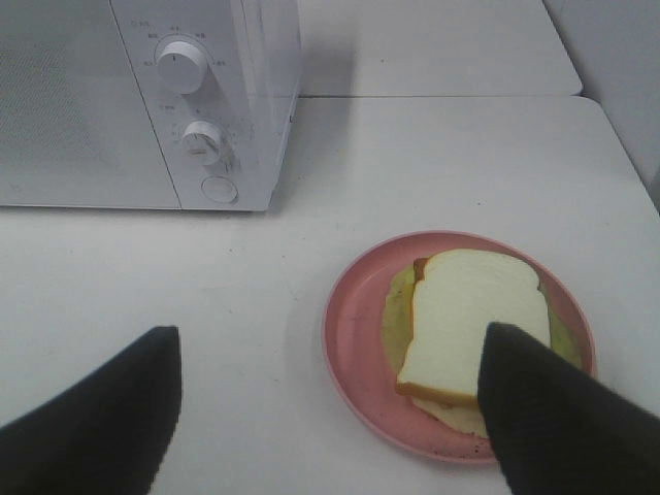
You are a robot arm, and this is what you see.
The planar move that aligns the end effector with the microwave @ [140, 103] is 15.7 cm left and 1.2 cm up.
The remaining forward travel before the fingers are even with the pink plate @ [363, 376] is 24.5 cm.
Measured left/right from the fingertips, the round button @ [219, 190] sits 10.3 cm left.
